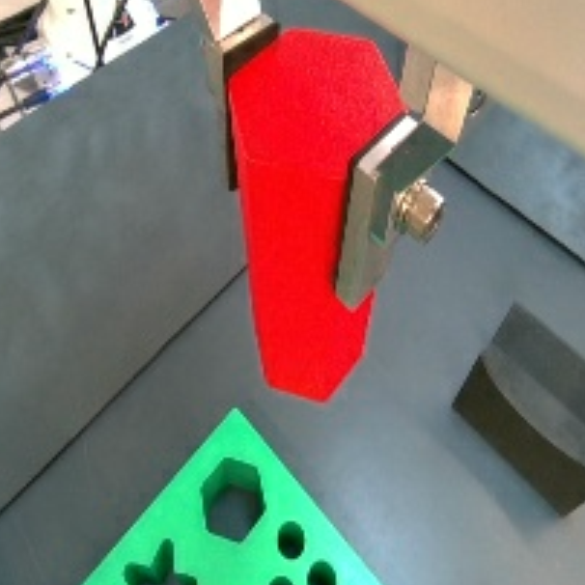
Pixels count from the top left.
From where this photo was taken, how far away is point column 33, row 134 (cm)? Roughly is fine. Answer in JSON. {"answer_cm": 40}
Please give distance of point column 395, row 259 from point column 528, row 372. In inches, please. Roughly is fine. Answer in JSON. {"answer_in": 7}
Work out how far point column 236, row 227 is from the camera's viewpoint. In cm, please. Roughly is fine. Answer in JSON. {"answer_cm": 53}
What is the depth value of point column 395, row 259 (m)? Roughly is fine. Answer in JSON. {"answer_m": 0.56}
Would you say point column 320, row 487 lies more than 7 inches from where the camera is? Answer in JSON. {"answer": true}
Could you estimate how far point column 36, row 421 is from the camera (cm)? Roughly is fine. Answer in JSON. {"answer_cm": 40}
